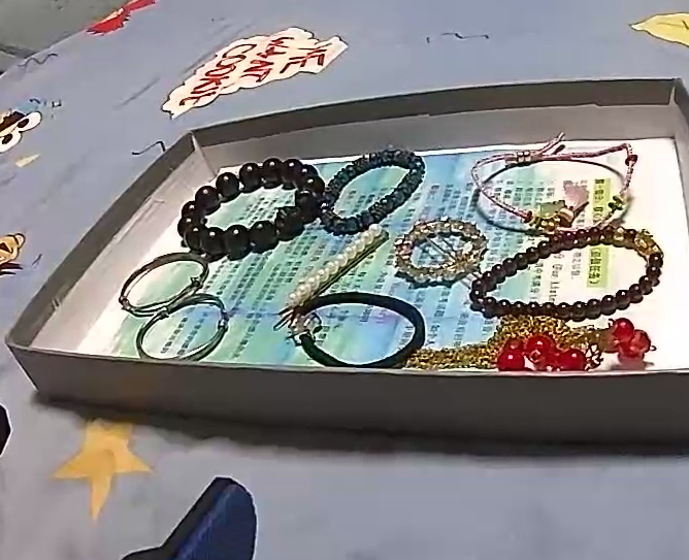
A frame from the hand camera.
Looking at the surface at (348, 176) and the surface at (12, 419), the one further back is the surface at (348, 176).
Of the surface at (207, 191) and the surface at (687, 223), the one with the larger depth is the surface at (207, 191).
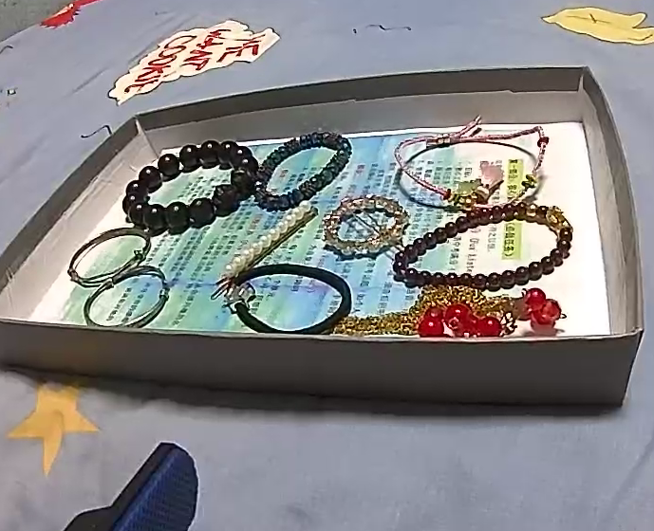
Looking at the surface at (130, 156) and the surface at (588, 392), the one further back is the surface at (130, 156).
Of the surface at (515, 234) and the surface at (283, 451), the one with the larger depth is the surface at (515, 234).
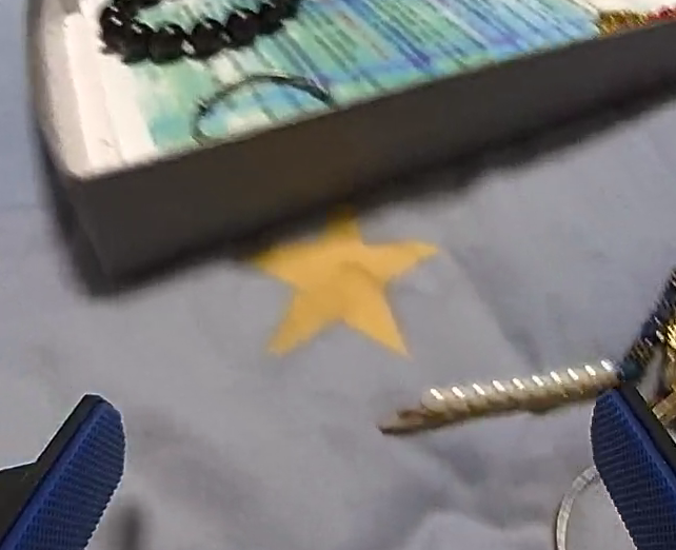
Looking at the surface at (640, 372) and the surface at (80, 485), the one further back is the surface at (640, 372).
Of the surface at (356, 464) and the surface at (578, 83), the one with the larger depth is the surface at (578, 83).
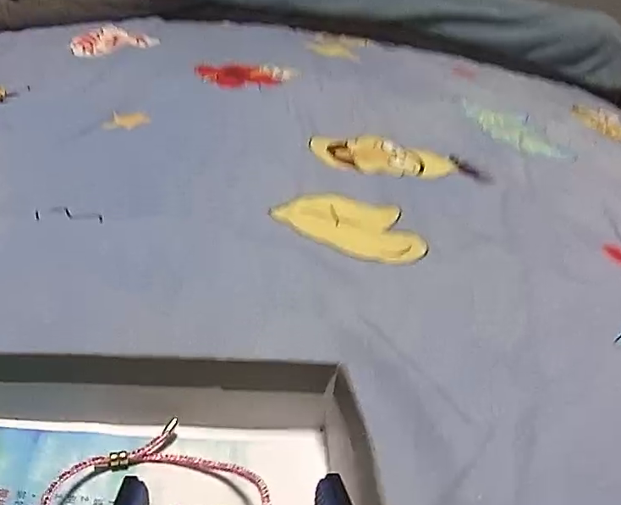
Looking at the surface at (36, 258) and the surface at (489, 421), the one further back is the surface at (36, 258).
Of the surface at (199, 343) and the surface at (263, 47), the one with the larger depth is the surface at (263, 47).
